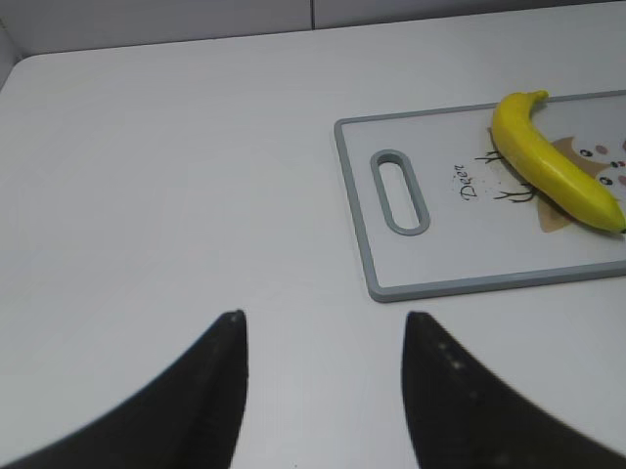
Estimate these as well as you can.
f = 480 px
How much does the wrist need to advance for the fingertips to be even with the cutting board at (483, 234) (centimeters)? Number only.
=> 28.1
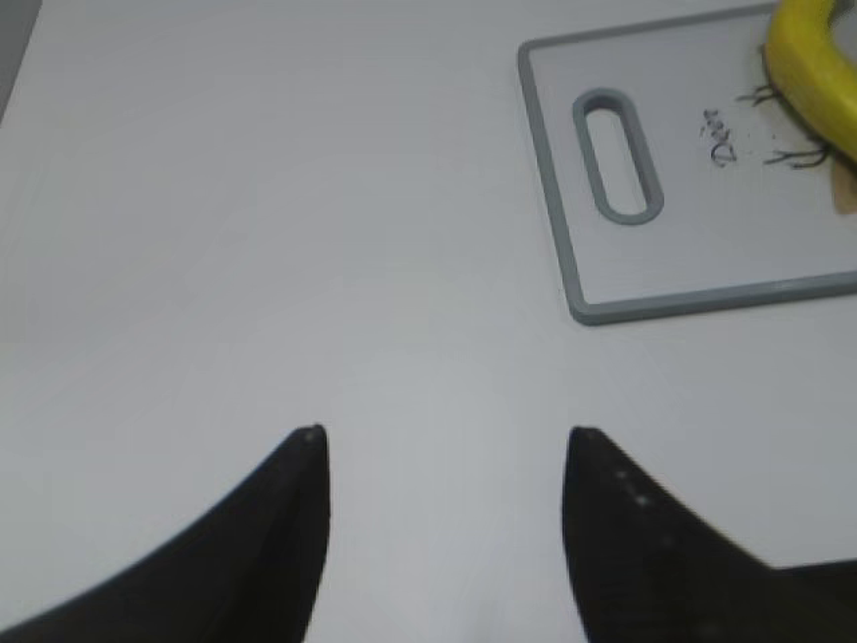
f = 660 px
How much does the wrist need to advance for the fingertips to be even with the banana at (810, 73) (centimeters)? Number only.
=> 30.2
